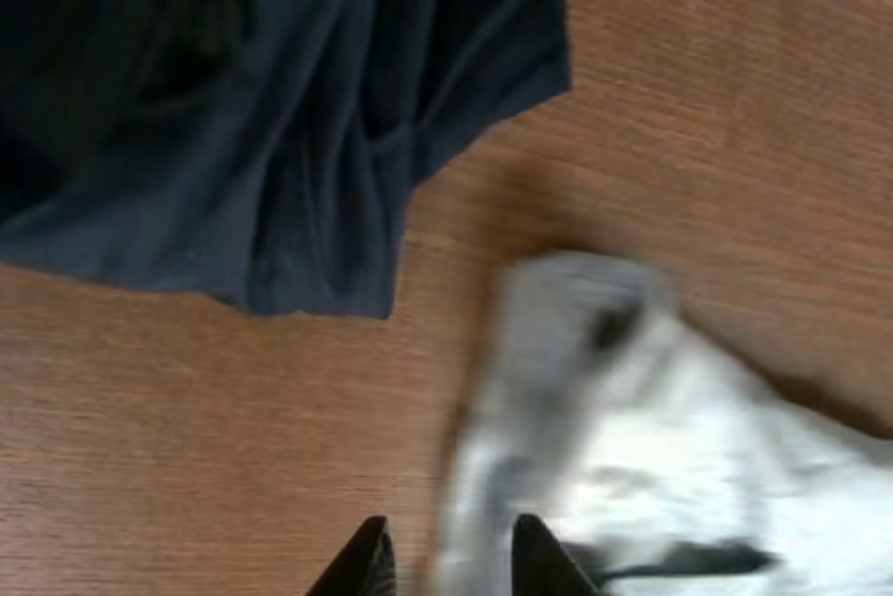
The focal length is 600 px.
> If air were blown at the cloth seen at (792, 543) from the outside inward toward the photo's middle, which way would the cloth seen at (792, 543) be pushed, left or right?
Left
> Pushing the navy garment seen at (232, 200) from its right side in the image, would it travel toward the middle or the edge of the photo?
The edge
